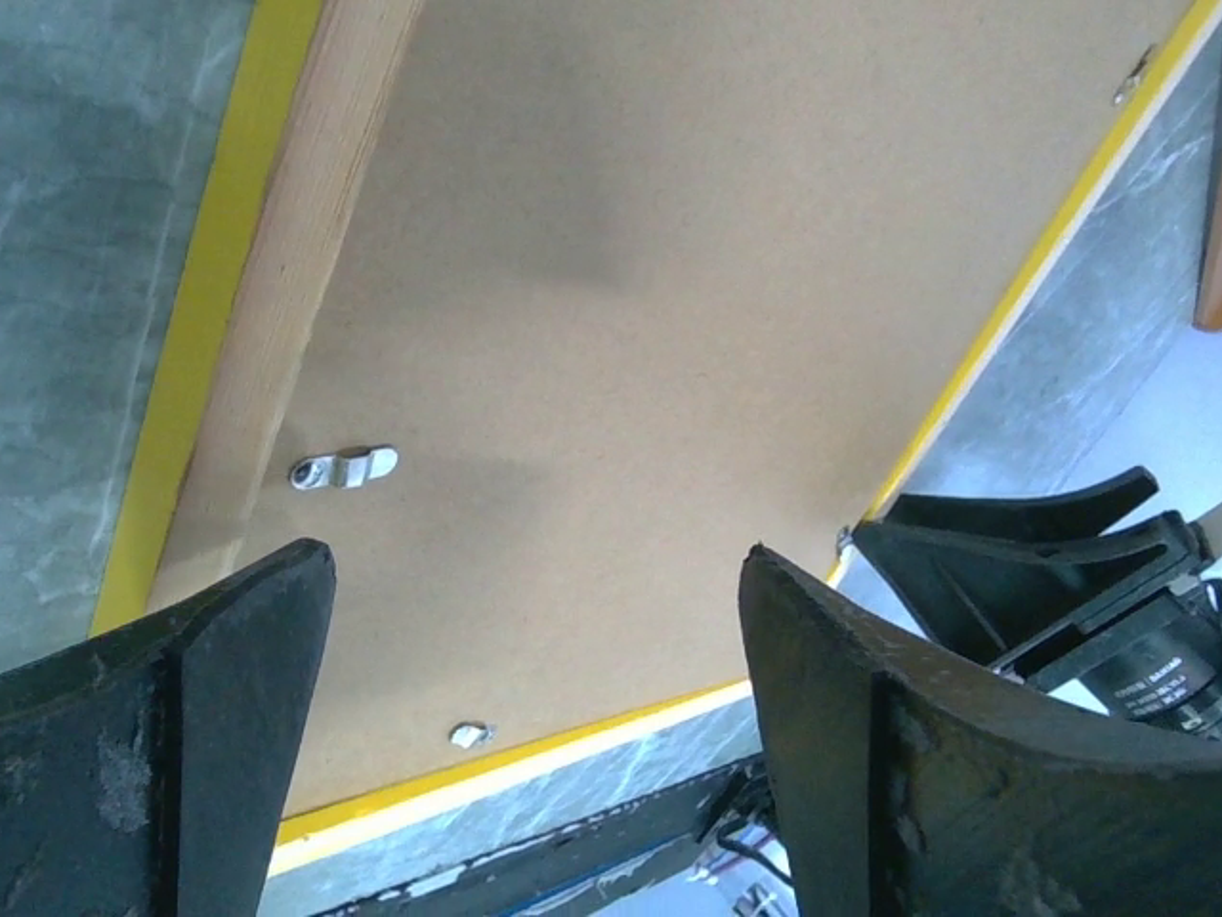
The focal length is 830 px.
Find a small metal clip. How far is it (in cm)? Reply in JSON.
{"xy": [338, 469], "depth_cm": 18.1}
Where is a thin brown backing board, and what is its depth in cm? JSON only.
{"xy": [711, 199], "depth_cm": 20.9}
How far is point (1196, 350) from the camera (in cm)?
74.9
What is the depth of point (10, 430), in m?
0.135
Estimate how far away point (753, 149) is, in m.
0.208
